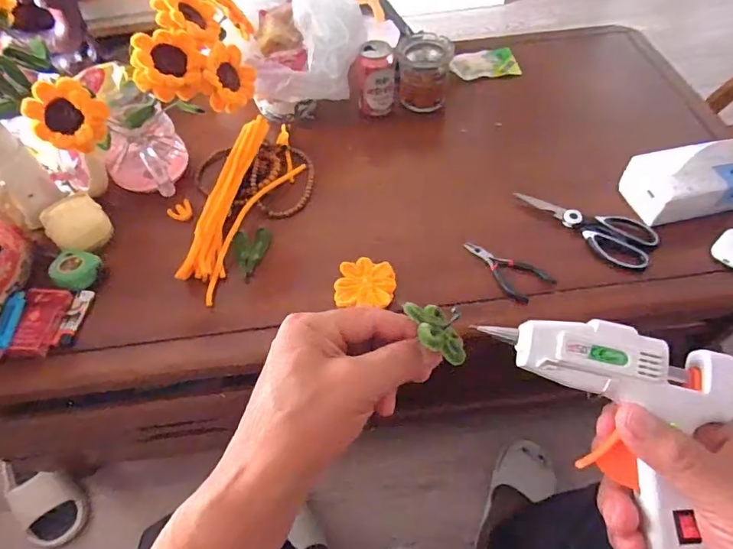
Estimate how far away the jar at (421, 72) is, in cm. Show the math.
Edges: (423, 31), (423, 113)
Actual size ≈ 14.9 cm
Apparent size = 113 − 31 = 82 px
Focal length ≈ 470 px
Depth = focal length × actual size ÷ apparent size = 470 × 14.9 ÷ 82 = 85.4 cm
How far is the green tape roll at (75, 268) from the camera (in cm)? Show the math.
Edges: (47, 270), (100, 270)
Actual size ≈ 7.6 cm
Apparent size = 100 − 47 = 53 px
Depth = focal length × actual size ÷ apparent size = 470 × 7.6 ÷ 53 = 67.4 cm
